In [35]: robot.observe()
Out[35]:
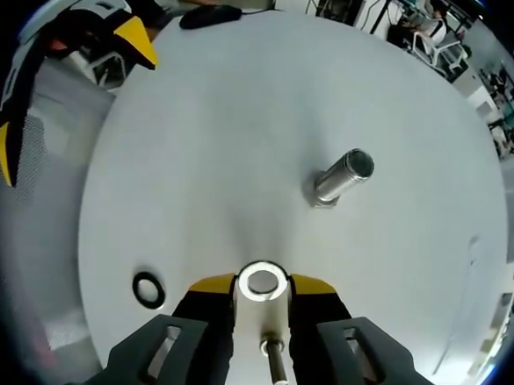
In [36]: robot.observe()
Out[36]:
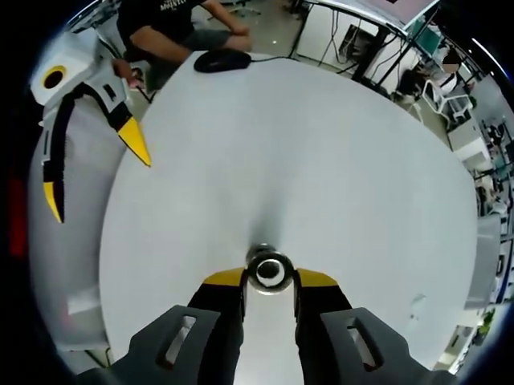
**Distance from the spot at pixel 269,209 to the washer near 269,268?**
They're about 0.089 m apart.

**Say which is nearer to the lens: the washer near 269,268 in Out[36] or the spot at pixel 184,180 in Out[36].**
The washer near 269,268 in Out[36], I think.

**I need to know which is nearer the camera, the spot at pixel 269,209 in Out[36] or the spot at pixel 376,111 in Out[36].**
Pretty sure it's the spot at pixel 269,209 in Out[36].

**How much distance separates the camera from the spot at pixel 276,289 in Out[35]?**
0.123 m from the camera.

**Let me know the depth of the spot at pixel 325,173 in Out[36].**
Approximately 0.223 m.

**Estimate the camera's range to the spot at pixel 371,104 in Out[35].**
It's roughly 0.179 m from the lens.

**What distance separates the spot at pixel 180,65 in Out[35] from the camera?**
0.187 m from the camera.

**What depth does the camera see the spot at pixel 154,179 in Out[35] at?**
About 0.151 m.

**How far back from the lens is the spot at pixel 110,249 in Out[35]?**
Close to 0.134 m.

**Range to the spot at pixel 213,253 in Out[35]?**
The camera is 0.138 m from the spot at pixel 213,253 in Out[35].

